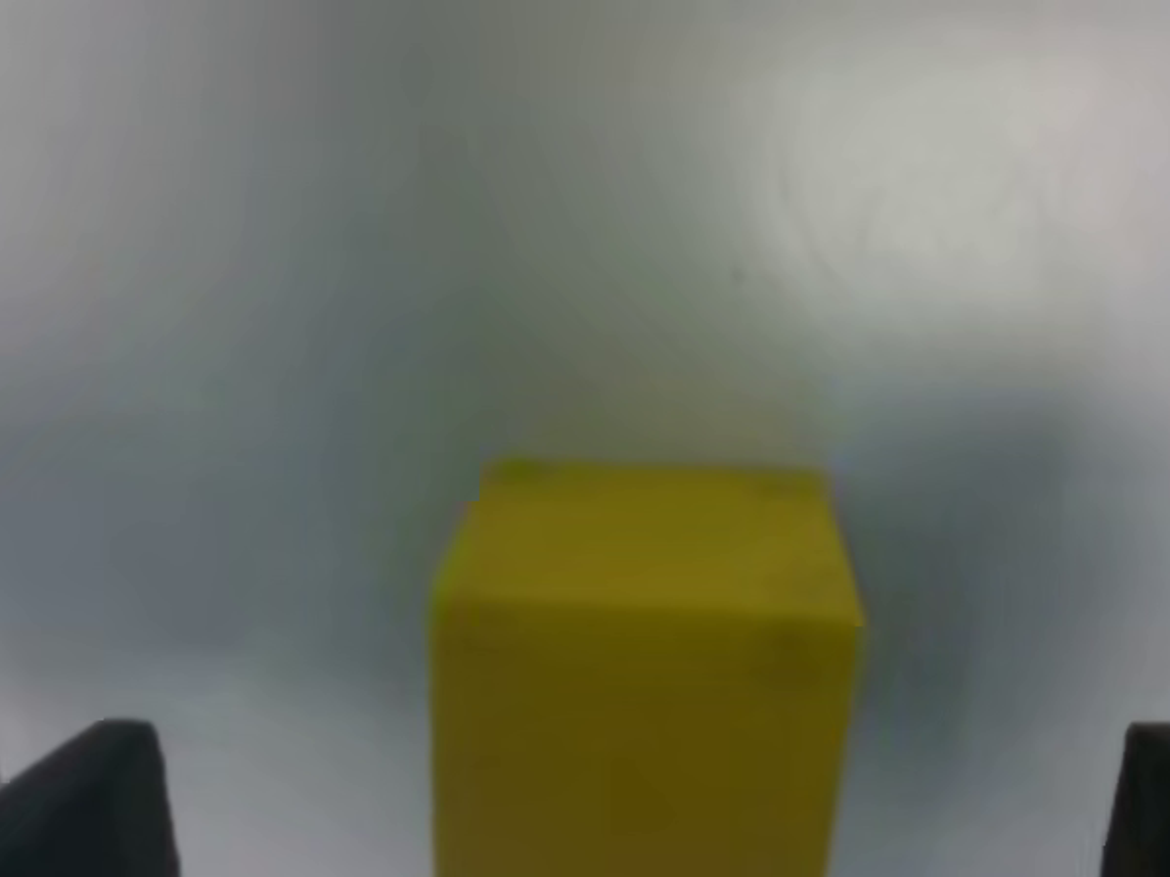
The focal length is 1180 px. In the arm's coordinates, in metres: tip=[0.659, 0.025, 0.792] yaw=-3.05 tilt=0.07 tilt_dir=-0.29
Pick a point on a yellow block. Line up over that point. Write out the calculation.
Yellow block: pixel (650, 625)
Where the gripper would land: (650, 723)
Offset right in the picture ≈ 0.000 m
Offset up in the picture ≈ 0.011 m
Picture right, in the arm's axes = (cos(yaw), sin(yaw)) = (cos(-3.05), sin(-3.05)) = (-0.996, -0.091)
Picture up, in the arm's axes = (-sin(yaw), cos(yaw)) = (0.091, -0.996)
Move = offset right × picture right + offset up × picture up = 0.000 × (-0.996, -0.091) + 0.011 × (0.091, -0.996) = (0.001, -0.011) m
Target = tip + move = (0.659, 0.025) + (0.001, -0.011) = (0.660, 0.014) m
Distance to move = √(0.001² + (-0.011)²) = 0.011 m
Lined up to begin with (within 0.02 m)? 0.011 < 0.02, so yes
